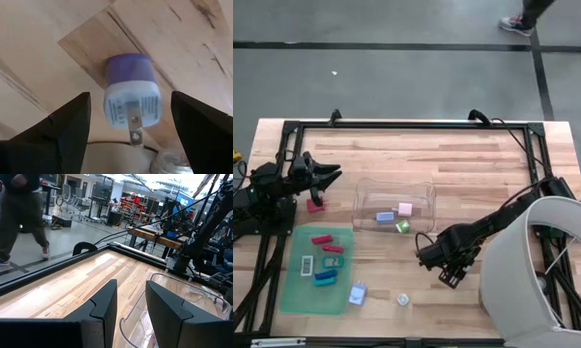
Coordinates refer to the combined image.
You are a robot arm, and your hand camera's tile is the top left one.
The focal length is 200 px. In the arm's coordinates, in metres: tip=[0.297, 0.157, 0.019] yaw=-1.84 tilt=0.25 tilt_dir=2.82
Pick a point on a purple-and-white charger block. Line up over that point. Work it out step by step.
Purple-and-white charger block: at (129, 92)
Going straight down, the gripper lands at: (134, 98)
Error right in the picture ~ -0.003 m
Error up in the picture ~ 0.004 m
Picture right, in the arm's axes = (cos(yaw), sin(yaw)) = (cos(-1.84), sin(-1.84)) = (-0.266, -0.964)
Picture up, in the arm's axes = (-sin(yaw), cos(yaw)) = (0.964, -0.266)
Move = error right * picture right + error up * picture up = -0.003 * (-0.266, -0.964) + 0.004 * (0.964, -0.266) = (0.005, 0.002) m
Goal = tip + move = (0.297, 0.157) + (0.005, 0.002) = (0.302, 0.159) m
Distance to move = sqrt(0.005**2 + 0.002**2) = 0.005 m
Already lined up (within 0.02 m)? 0.005 < 0.02, so yes
